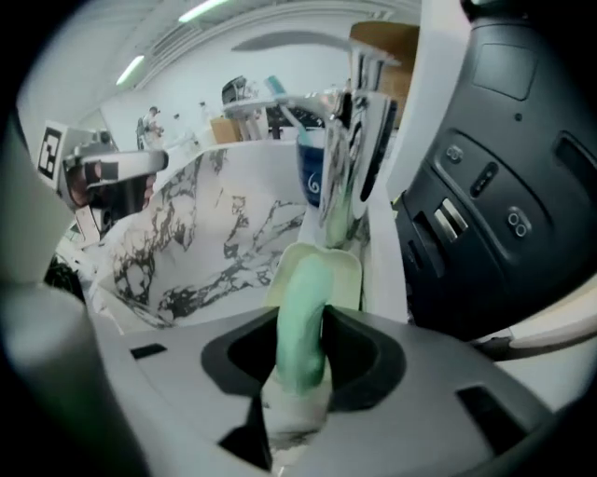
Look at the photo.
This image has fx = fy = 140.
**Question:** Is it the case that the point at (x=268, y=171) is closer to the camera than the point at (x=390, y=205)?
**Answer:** No

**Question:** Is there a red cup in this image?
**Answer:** No

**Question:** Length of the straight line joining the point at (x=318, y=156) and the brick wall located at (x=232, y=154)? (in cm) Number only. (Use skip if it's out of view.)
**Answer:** skip

